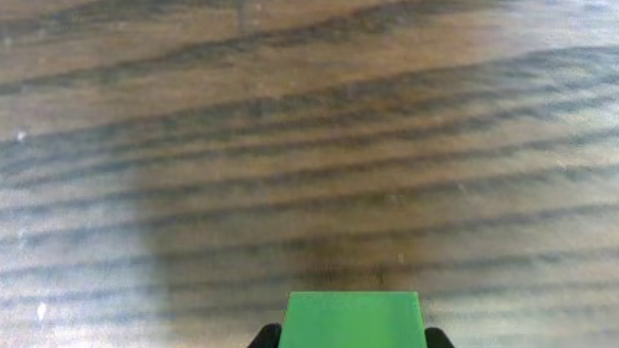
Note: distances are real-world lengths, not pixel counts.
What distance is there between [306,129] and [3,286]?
0.278 ft

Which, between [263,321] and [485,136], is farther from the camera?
[263,321]

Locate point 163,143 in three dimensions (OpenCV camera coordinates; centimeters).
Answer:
(-2.9, -0.6, 10.0)

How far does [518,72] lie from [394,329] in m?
0.052

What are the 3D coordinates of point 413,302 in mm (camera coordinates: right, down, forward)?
(20, 25, 88)

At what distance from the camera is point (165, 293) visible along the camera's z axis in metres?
0.114

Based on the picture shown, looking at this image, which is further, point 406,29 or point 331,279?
point 331,279

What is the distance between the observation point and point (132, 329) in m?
0.120

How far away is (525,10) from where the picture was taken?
8.1cm

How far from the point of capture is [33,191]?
4.25 inches

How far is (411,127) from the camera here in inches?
3.60

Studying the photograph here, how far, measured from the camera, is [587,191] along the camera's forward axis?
0.299 feet

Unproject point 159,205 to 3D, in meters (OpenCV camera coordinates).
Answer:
(-0.032, 0.007, 0.105)

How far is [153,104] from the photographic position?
0.318 feet

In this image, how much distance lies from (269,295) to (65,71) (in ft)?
0.204

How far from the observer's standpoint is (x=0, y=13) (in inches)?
3.71

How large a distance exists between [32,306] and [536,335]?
12.3 centimetres

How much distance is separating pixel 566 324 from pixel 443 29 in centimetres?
7.4

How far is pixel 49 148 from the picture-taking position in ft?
0.339

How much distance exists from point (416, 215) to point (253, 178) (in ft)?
0.115

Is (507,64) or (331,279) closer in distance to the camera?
(507,64)
